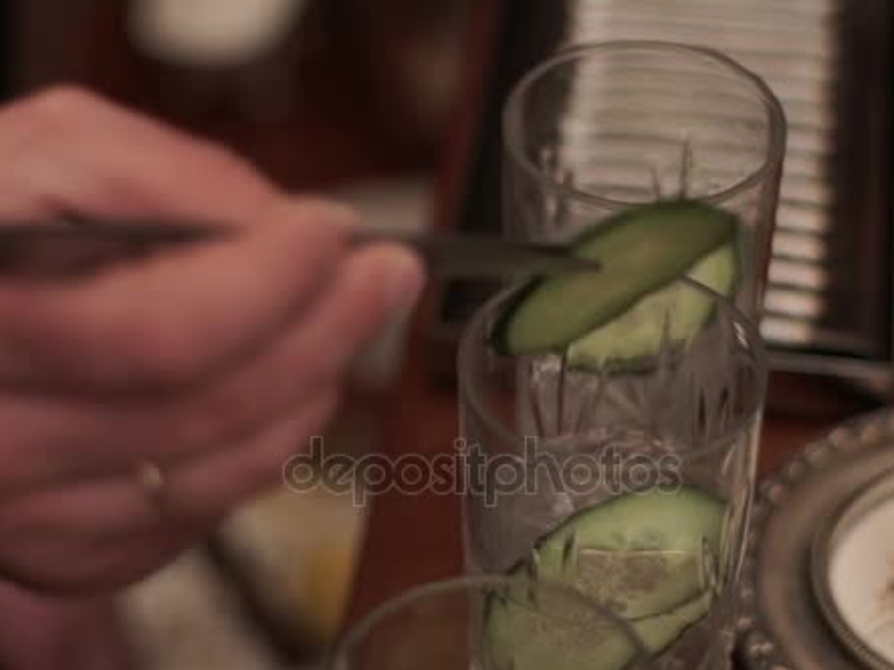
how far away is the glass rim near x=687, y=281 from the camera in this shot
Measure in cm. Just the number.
61.3
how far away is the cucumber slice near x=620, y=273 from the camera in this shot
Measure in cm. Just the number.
59.7
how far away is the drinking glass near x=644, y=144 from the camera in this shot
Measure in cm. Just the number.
72.8
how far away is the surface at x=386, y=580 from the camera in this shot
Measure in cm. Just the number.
69.1
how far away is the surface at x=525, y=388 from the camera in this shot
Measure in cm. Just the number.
62.5
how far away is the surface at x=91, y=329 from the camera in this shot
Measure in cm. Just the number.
48.5
